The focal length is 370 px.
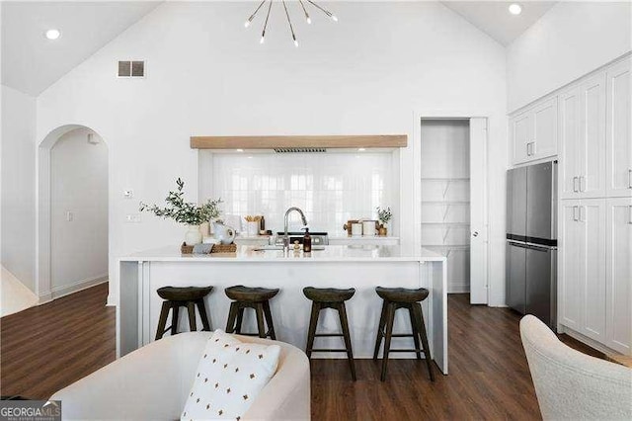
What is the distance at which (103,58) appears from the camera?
16.3 ft

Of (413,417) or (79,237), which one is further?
(79,237)

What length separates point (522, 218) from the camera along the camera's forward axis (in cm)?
431

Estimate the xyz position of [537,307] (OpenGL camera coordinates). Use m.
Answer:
(2.38, -1.05, -4.00)

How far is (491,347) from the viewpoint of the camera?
11.0 feet

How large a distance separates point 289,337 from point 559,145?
3.24m

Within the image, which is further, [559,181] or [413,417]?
[559,181]

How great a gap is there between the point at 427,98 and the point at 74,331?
4897mm

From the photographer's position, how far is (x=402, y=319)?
3.07 m

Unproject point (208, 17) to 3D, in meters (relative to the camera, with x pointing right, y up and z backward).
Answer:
(-1.43, 2.57, -4.95)

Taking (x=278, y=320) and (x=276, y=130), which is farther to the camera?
(x=276, y=130)

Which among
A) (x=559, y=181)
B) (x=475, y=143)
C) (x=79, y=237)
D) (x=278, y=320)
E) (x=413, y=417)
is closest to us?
(x=413, y=417)

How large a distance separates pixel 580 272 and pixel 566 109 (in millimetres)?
1594

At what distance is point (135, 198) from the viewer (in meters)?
4.96

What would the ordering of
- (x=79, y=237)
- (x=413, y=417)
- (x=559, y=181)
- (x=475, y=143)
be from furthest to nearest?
(x=79, y=237) → (x=475, y=143) → (x=559, y=181) → (x=413, y=417)

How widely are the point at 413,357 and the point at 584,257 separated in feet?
6.07

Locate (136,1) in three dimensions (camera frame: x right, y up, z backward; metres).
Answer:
(-2.25, 2.62, -4.67)

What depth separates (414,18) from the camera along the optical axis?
488 centimetres

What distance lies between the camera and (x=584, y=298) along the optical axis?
340 centimetres

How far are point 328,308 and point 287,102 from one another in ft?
9.67

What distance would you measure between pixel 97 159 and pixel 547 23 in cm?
665

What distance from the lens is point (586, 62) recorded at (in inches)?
132

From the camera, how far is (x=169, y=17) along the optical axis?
16.3 ft
